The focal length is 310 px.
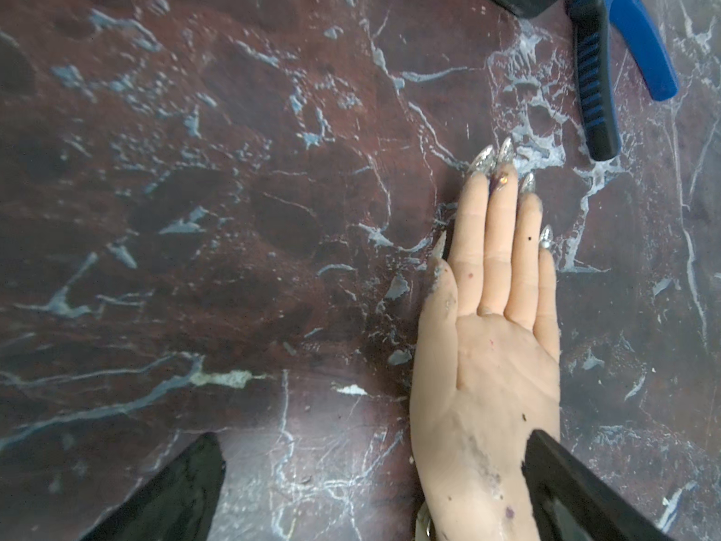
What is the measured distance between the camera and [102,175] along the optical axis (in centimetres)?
10.8

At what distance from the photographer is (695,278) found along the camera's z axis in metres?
0.28

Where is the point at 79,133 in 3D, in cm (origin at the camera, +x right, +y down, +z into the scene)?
(-9.3, -4.3, 10.6)

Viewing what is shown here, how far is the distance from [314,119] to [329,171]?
0.87 inches

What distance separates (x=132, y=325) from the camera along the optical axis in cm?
11.0

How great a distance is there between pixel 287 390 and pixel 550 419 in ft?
0.38

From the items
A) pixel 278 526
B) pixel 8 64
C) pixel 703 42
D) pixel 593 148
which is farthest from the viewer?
pixel 703 42

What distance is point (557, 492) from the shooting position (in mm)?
78

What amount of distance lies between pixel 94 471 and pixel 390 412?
11.1 cm

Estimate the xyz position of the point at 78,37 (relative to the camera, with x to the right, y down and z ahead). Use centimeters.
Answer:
(-9.4, -7.4, 10.7)

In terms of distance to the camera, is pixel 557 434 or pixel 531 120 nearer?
pixel 557 434

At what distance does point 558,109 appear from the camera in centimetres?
20.8

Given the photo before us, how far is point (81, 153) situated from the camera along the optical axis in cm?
10.6

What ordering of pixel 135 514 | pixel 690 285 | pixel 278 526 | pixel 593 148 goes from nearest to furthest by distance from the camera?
pixel 135 514 → pixel 278 526 → pixel 593 148 → pixel 690 285

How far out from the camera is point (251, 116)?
12.8 cm

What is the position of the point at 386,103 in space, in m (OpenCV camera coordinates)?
(0.013, -0.078, 0.153)

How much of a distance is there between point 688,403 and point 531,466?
306 millimetres

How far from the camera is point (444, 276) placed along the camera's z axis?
0.14 m

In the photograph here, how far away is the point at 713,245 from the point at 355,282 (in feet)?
1.30

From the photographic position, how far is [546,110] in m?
0.20

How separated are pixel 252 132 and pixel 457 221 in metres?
0.10

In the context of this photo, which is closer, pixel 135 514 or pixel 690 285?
pixel 135 514
